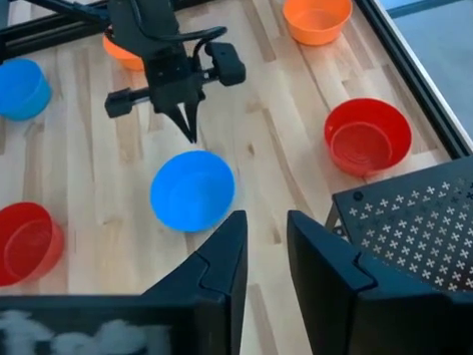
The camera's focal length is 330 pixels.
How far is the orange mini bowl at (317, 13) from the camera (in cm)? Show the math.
Real size: about 10.6 cm
Edges: (287, 20), (346, 20)
Size in the image = 346 - 287 = 59 px
Depth = focal length * real size / size in the image = 330 * 10.6 / 59 = 59.3 cm
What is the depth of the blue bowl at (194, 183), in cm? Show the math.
Real size: about 12.2 cm
Edges: (163, 221), (223, 161)
Size in the image = sqrt((223 - 163)^2 + (221 - 161)^2) = 85 px
Depth = focal length * real size / size in the image = 330 * 12.2 / 85 = 47.4 cm
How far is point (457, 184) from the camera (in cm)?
32.1
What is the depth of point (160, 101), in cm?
39.6
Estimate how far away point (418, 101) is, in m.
0.519
